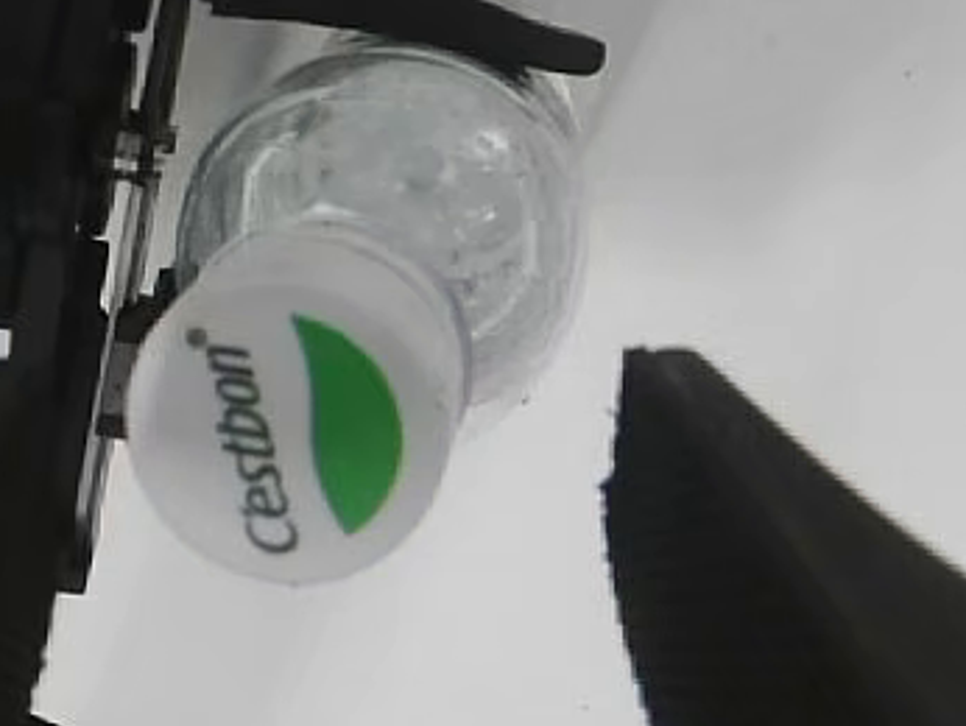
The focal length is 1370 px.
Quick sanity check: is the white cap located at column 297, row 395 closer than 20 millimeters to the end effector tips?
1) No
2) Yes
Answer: 2
